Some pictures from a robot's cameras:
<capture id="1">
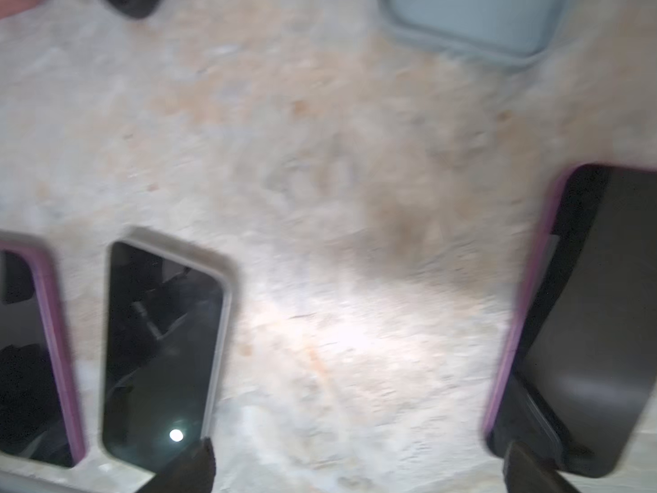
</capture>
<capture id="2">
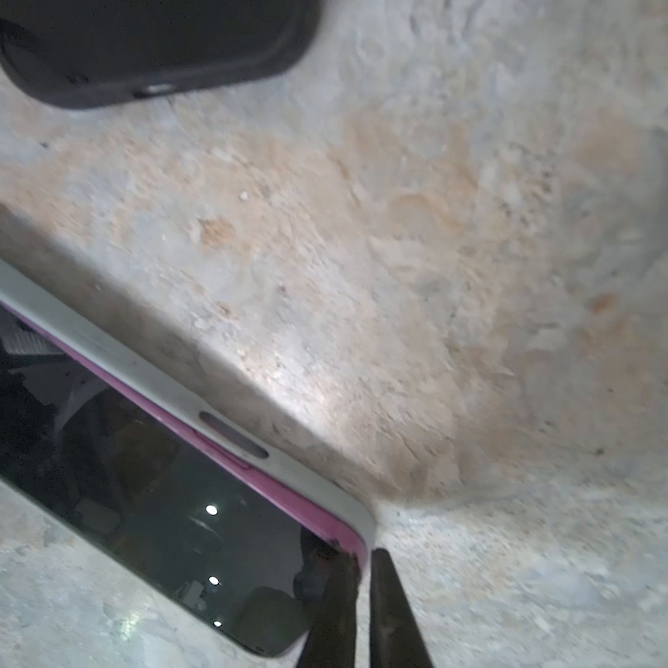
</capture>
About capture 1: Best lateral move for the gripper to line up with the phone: right.
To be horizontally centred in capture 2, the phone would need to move right.
